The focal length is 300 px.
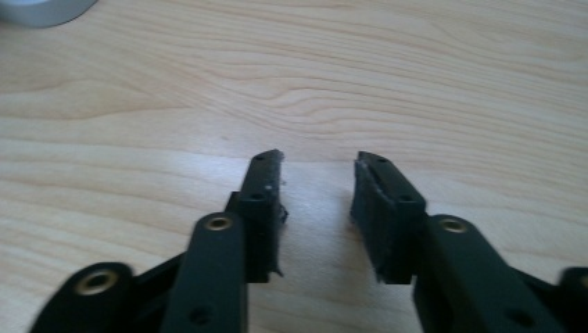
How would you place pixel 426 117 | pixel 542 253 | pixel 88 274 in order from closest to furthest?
1. pixel 88 274
2. pixel 542 253
3. pixel 426 117

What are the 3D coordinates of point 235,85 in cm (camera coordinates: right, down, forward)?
(-2.7, -3.7, 13.9)

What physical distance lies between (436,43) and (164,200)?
15.0cm

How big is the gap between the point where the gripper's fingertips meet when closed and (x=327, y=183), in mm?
5

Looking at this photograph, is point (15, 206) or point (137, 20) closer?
point (15, 206)

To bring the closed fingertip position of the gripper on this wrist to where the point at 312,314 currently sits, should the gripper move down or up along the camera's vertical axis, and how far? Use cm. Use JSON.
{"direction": "down", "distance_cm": 4.0}

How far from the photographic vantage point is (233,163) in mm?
119

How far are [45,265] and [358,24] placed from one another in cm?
17.2

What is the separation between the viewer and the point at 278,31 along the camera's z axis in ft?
0.517

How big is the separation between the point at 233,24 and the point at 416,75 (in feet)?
0.321

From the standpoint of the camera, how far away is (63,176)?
0.377ft

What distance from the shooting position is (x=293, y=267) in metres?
0.101

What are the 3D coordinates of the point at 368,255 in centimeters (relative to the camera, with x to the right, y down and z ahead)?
(2.5, 3.1, 10.3)

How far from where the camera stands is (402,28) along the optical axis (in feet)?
0.528

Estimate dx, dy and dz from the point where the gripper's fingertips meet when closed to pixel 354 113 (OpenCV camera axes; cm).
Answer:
(1.8, -3.0, 2.0)

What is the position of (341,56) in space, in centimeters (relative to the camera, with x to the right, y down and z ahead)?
(2.4, -5.5, 14.9)

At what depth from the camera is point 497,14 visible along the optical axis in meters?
0.168

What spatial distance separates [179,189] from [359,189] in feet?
0.219

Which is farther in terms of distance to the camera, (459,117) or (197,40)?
(197,40)

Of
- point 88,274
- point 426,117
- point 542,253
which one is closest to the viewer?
point 88,274

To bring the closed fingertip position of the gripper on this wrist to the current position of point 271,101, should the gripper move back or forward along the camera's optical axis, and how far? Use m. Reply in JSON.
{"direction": "forward", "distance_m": 0.022}

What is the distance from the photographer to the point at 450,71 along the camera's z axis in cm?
14.6

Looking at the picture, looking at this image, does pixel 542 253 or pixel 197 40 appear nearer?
pixel 542 253

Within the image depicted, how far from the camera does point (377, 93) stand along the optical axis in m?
0.138

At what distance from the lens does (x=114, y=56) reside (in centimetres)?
14.7

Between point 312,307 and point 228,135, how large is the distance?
0.240 feet
